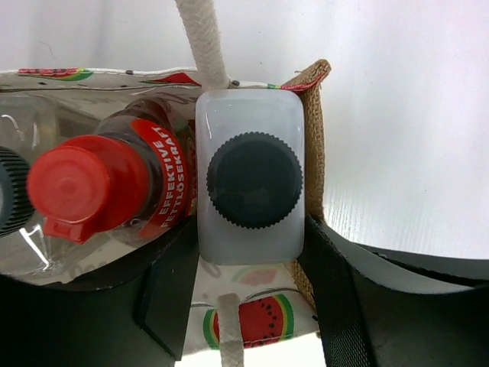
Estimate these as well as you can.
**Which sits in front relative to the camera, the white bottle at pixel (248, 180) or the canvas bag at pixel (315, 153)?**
white bottle

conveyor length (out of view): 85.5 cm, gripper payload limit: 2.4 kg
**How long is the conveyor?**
The conveyor is 85.5 cm long.

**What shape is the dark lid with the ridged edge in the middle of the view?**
It's round, with small ridges all around the edge.

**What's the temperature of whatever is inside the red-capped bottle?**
I can't tell its temperature from a photo.

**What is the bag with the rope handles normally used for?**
Carrying shopping or other items

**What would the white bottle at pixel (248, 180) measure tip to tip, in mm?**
71

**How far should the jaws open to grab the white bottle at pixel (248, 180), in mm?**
42

